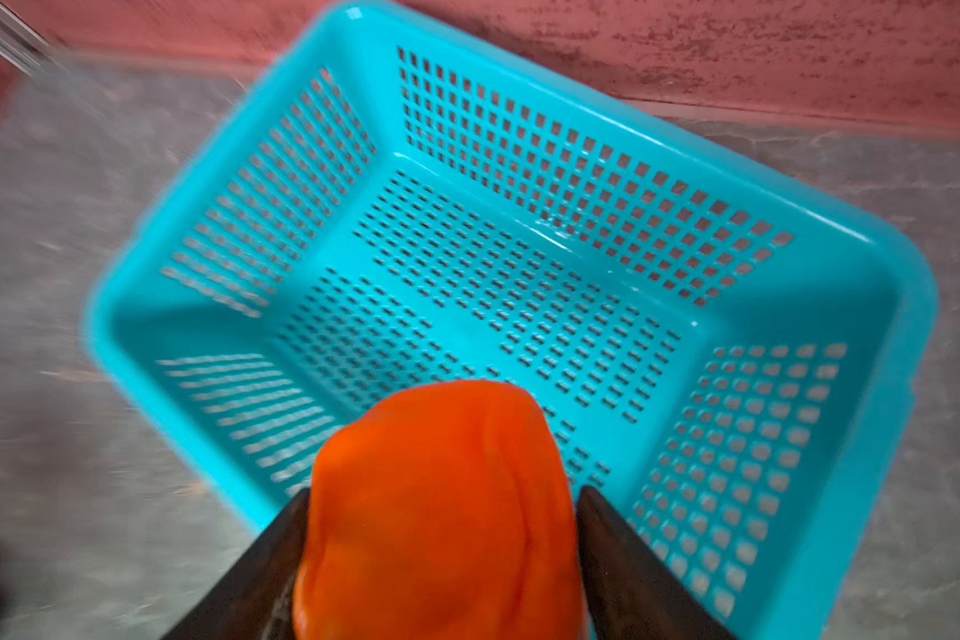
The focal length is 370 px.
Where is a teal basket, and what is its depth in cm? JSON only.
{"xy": [431, 215], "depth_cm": 32.2}
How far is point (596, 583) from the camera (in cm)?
8.3
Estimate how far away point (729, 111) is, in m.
0.300
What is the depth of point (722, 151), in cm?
18.6
